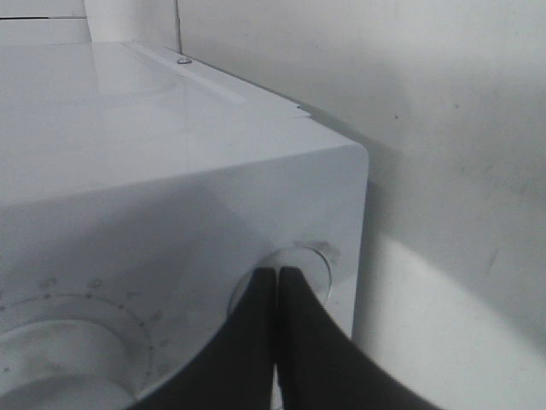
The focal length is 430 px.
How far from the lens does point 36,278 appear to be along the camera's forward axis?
90 millimetres

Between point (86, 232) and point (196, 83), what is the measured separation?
11.5 cm

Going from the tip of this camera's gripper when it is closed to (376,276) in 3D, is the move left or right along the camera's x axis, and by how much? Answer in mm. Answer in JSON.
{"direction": "right", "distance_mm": 38}

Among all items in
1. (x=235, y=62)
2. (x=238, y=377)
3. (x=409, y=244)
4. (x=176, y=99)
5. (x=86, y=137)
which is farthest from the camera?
(x=235, y=62)

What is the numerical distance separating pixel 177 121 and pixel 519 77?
0.306ft

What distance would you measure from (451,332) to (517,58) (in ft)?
0.26

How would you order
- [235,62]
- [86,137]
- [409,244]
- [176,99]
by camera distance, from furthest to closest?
[235,62]
[176,99]
[409,244]
[86,137]

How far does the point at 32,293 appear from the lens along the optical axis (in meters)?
0.09

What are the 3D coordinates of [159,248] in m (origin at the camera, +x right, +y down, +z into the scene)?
(-0.027, 0.014, 0.101)

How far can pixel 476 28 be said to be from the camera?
0.10 m

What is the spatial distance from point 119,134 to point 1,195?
0.04m

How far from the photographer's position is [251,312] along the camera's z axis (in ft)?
0.30

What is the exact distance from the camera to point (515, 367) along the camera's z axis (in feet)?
0.36

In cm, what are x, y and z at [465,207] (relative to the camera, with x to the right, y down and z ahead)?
(5.2, 0.5, 11.6)

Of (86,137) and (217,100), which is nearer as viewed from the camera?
(86,137)

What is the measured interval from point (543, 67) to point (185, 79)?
146mm

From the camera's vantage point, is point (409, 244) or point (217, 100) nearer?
point (409, 244)

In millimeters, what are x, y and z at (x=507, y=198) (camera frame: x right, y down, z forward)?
(57, 2, 105)

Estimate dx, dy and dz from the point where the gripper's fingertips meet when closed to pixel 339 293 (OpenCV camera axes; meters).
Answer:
(0.021, 0.002, 0.016)

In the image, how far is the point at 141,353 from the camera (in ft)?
0.36

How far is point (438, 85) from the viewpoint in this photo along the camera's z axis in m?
0.12

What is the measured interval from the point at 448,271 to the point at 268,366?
73 mm

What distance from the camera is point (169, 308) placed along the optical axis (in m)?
0.11

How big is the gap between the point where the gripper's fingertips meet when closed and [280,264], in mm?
10

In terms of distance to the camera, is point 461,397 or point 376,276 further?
point 376,276

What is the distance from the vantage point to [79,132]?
0.394 ft

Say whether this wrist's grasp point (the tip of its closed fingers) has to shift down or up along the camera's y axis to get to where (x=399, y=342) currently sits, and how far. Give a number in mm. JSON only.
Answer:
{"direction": "down", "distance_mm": 23}
